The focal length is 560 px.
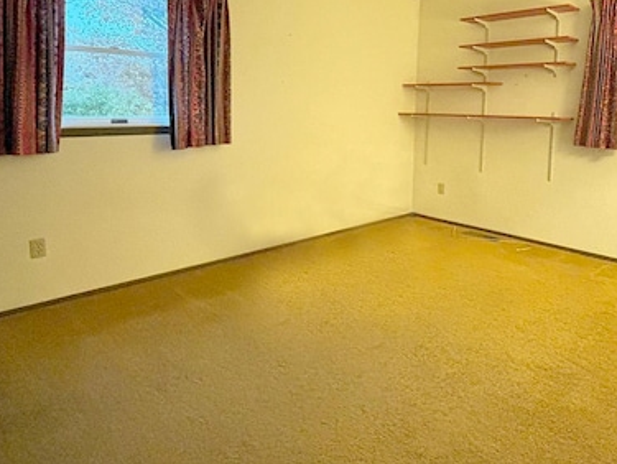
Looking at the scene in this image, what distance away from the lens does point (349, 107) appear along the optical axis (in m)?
5.03

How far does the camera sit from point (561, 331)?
2939 millimetres

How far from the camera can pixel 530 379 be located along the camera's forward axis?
2.44 m

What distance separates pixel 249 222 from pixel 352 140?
1.33 m

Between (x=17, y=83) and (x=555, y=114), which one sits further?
(x=555, y=114)

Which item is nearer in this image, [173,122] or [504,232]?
[173,122]

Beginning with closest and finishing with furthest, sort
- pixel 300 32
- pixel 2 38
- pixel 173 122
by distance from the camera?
pixel 2 38
pixel 173 122
pixel 300 32

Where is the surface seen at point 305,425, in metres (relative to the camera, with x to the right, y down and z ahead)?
(-0.01, 0.74, 2.16)

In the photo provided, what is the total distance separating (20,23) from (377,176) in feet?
10.7

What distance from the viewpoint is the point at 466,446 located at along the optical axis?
6.49 feet

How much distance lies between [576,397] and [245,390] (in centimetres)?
141

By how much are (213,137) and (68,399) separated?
208 centimetres

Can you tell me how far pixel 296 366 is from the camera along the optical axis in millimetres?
2644

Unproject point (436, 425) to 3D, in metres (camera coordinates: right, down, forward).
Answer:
(0.50, 0.75, 2.12)

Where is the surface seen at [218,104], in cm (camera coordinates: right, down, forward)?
(-61, -88, 397)

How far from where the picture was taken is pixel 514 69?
4724mm

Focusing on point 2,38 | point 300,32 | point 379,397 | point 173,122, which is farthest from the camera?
point 300,32

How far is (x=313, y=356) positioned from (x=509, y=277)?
6.01 ft

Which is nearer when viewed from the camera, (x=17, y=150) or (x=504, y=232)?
(x=17, y=150)

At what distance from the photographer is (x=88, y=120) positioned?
364cm

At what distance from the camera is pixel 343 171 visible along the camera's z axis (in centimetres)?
512

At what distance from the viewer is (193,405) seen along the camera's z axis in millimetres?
2340

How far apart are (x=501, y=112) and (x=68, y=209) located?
357 centimetres
